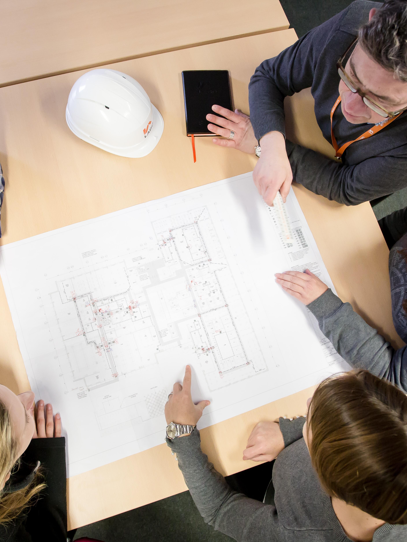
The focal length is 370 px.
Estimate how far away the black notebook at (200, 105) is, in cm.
112.3
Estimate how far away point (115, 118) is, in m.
0.935
